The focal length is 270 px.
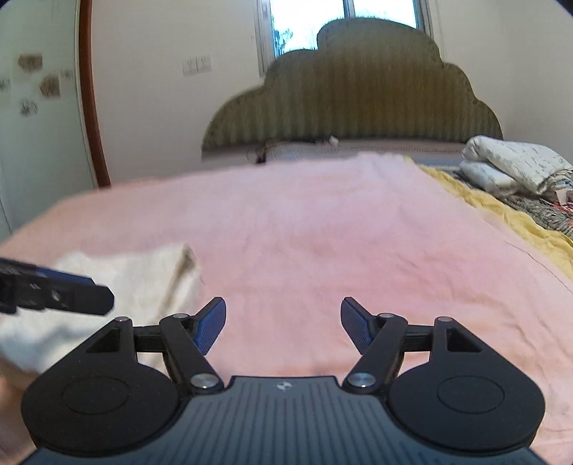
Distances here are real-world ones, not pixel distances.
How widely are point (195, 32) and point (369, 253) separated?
1.629 m

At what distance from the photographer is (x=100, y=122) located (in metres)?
1.348

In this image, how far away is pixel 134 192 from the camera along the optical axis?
0.707 metres

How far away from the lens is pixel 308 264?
0.341 metres

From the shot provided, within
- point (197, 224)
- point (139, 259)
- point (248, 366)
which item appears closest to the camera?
point (248, 366)

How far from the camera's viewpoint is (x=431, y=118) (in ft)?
4.661

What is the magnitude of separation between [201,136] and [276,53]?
2.214ft

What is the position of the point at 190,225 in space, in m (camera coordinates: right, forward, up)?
(-0.173, 0.476, 0.031)

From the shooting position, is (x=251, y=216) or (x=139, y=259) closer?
(x=139, y=259)

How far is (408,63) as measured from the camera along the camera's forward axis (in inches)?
49.26

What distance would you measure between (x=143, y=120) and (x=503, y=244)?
5.913ft

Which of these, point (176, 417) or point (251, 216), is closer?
point (176, 417)

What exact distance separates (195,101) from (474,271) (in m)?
1.587

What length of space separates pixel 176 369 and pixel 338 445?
0.046 meters

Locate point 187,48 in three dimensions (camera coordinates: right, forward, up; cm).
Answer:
(-57.7, 120.7, 114.9)

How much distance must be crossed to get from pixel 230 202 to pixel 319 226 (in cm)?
22.2

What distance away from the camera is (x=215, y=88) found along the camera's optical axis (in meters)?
1.344

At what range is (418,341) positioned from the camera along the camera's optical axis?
8.3 centimetres

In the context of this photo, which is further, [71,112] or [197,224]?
[71,112]

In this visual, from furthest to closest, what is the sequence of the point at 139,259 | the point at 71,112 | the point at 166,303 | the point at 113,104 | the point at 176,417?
the point at 113,104 → the point at 71,112 → the point at 139,259 → the point at 166,303 → the point at 176,417

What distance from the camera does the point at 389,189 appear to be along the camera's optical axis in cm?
55.9

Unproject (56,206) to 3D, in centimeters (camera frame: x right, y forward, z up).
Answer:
(-81.1, 69.2, 12.7)

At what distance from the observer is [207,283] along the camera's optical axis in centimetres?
31.6
